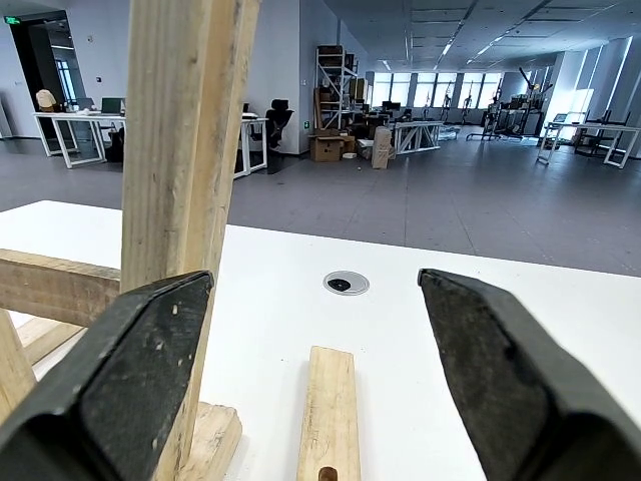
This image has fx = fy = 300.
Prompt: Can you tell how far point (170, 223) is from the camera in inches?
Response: Around 4.2in

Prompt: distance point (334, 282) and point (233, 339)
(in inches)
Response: Around 5.8in

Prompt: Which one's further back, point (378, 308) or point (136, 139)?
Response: Point (378, 308)

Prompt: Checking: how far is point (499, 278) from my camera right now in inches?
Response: Around 15.6in

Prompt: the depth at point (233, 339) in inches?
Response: Around 11.5in

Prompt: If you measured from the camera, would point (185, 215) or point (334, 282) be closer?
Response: Point (185, 215)

